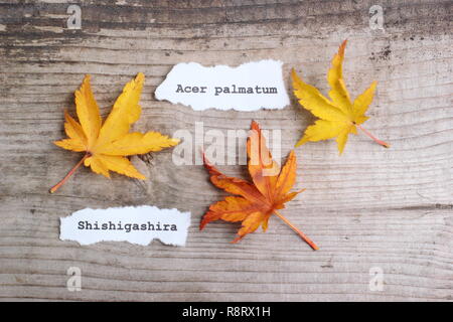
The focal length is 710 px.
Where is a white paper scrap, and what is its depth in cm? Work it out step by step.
Pixel: (225, 87)
Endpoints: (157, 88), (284, 86)
Size in pixels = sqrt((284 - 157)^2 + (88 - 86)^2) = 127 px
True size ≈ 5.1 cm
Depth = focal length * true size / size in pixels = 710 * 5.1 / 127 = 28.5 cm
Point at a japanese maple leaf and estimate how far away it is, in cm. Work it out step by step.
Pixel: (109, 133)
Endpoints: (60, 147), (176, 139)
Size in pixels = sqrt((176 - 60)^2 + (147 - 139)^2) = 116 px
True size ≈ 4.5 cm
Depth = focal length * true size / size in pixels = 710 * 4.5 / 116 = 27.5 cm
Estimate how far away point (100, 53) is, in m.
0.288
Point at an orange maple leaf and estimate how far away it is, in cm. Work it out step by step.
Pixel: (256, 191)
Endpoints: (233, 242), (271, 155)
Size in pixels = sqrt((271 - 233)^2 + (242 - 155)^2) = 95 px
True size ≈ 3.7 cm
Depth = focal length * true size / size in pixels = 710 * 3.7 / 95 = 27.7 cm
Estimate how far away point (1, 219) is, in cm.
28.7
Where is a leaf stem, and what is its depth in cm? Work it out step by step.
Pixel: (297, 230)
Endpoints: (274, 210), (318, 249)
Size in pixels = sqrt((318 - 274)^2 + (249 - 210)^2) = 59 px
True size ≈ 2.3 cm
Depth = focal length * true size / size in pixels = 710 * 2.3 / 59 = 27.7 cm
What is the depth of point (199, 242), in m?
0.287
